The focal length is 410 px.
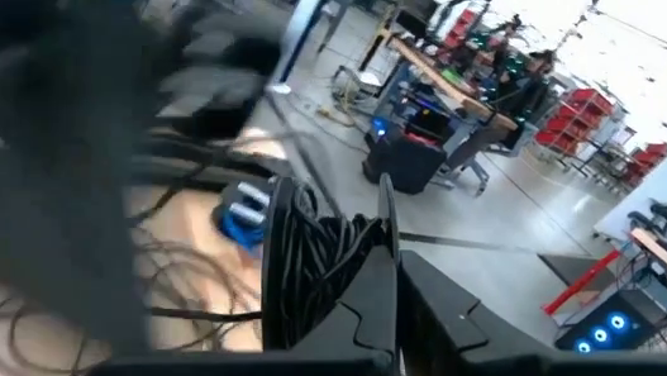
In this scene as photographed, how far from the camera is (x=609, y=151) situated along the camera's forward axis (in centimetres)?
516.2

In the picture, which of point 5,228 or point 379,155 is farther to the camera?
point 379,155

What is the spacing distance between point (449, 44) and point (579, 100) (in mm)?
2736

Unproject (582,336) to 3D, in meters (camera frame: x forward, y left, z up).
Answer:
(2.221, -1.423, -0.845)

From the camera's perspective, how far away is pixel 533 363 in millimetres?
38

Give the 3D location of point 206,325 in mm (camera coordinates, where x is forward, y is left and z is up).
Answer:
(341, 105, -115)

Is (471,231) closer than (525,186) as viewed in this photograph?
Yes

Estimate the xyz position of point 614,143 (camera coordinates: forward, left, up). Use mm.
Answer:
(5101, -3647, 575)

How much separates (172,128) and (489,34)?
3.779 meters

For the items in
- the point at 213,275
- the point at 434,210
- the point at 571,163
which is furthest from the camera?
the point at 571,163

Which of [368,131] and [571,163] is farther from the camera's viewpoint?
[571,163]

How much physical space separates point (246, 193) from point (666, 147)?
5.957m

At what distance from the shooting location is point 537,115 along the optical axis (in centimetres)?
339.6

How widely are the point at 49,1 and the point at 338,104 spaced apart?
3.656m

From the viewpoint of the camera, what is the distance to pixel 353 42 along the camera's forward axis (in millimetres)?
4971

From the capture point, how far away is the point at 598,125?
5.155 meters

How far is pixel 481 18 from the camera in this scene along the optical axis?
3.570 metres

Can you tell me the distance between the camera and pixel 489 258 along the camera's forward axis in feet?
9.132

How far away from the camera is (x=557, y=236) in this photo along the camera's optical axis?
3.991m

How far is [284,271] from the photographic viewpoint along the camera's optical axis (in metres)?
0.126

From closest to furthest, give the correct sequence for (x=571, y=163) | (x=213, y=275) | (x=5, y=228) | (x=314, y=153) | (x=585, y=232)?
(x=5, y=228)
(x=213, y=275)
(x=314, y=153)
(x=585, y=232)
(x=571, y=163)

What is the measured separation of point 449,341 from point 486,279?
2709 mm

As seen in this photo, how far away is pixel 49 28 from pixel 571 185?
649.2 centimetres
